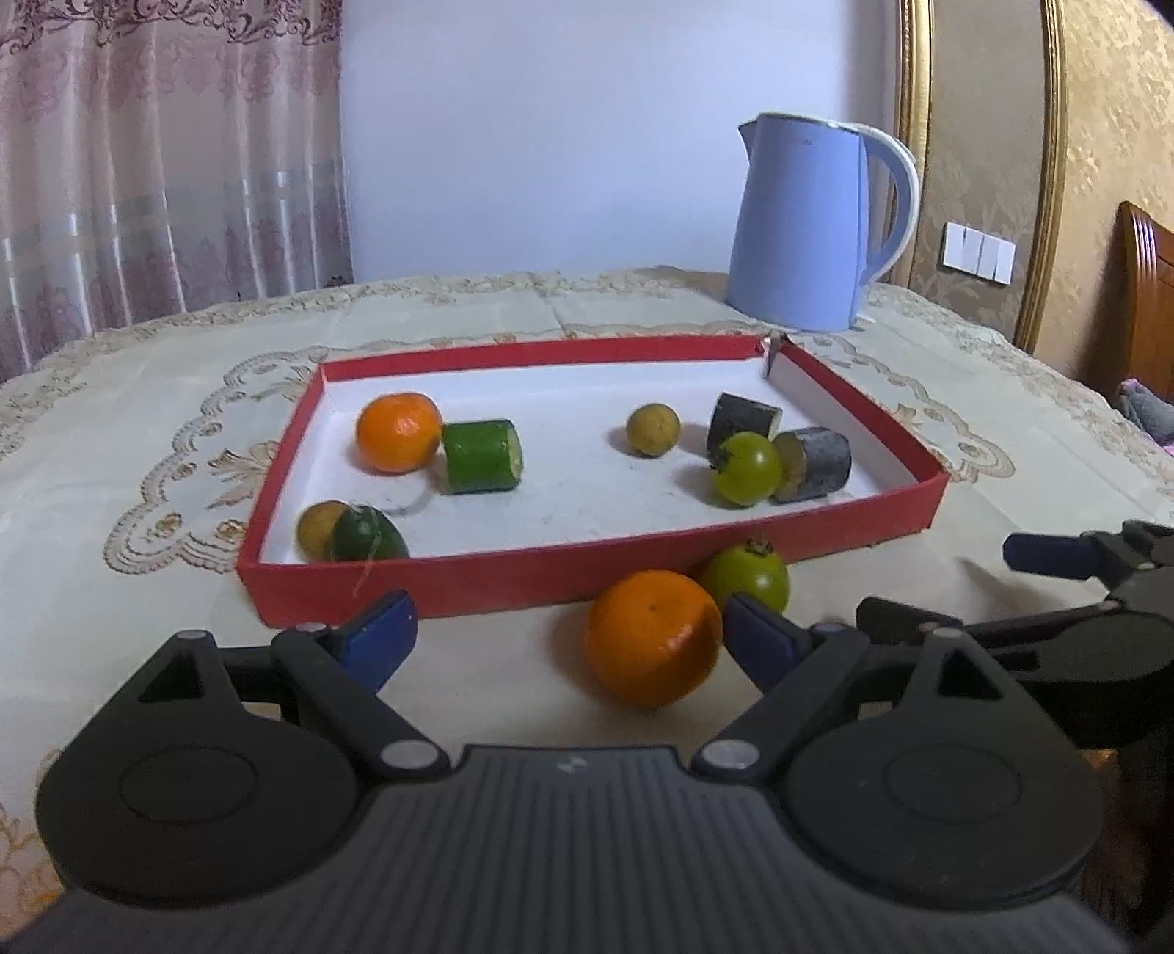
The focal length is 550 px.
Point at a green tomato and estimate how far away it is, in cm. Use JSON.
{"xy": [748, 468], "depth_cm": 24.0}
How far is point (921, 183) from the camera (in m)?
0.756
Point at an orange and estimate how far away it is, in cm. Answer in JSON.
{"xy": [654, 627], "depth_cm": 15.3}
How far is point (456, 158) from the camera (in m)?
1.066
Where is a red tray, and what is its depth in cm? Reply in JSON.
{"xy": [454, 574], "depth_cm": 17.4}
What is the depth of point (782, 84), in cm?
83.5
